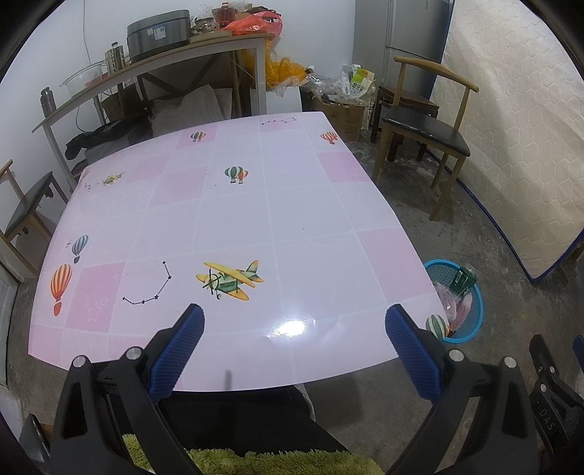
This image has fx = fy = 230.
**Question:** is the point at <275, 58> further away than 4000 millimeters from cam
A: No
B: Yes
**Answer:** A

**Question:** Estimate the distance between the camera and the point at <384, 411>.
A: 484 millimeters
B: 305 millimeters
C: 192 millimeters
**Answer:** A

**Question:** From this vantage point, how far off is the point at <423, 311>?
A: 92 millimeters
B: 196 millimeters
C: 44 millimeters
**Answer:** B

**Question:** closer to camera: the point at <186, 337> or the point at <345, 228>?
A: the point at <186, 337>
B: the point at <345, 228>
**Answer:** A

